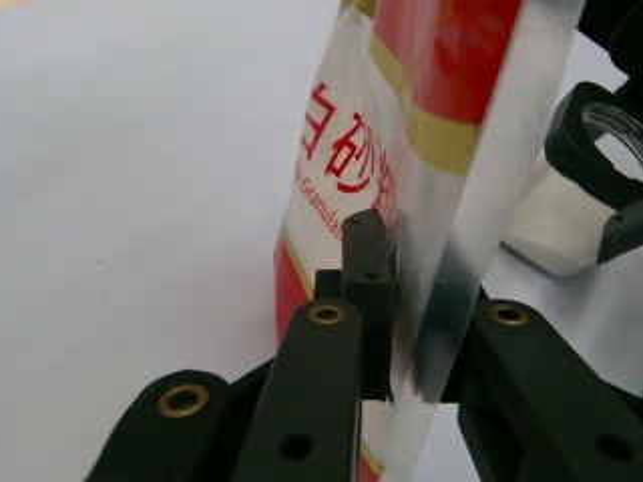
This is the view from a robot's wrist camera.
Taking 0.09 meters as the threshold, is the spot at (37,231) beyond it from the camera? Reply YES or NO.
YES.
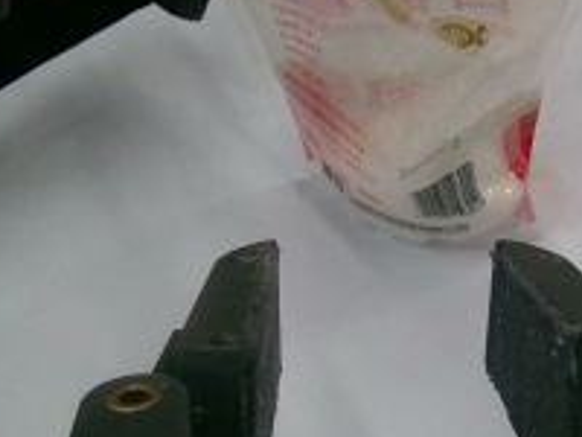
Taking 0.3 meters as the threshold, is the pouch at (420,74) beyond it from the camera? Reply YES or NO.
NO.
